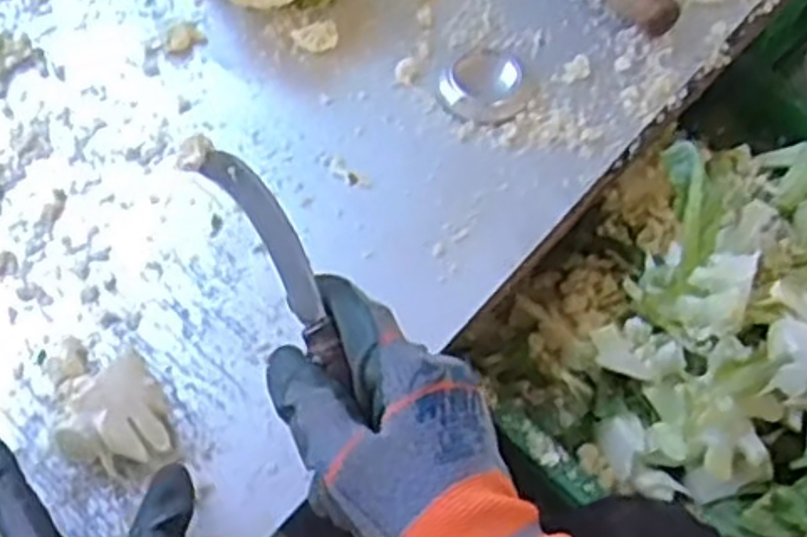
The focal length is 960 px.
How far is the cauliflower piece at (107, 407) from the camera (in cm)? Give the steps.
Edge pixels: (122, 352), (121, 476)
Actual size ≈ 6.8 cm
Size in the image = √((122 - 121)² + (476 - 352)²) = 124 px
Depth = focal length × actual size / size in the image = 960 × 6.8 / 124 = 52.6 cm
